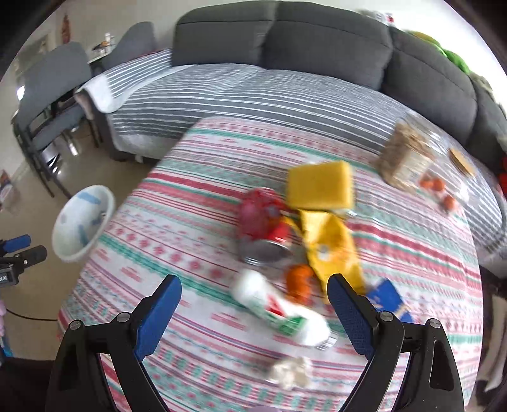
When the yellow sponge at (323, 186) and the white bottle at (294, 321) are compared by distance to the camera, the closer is the white bottle.
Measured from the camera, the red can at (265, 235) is 20 centimeters away.
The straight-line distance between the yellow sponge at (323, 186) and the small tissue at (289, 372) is 21 centimeters.
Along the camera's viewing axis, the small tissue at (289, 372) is 14 centimeters out.
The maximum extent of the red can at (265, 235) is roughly 9 centimeters.
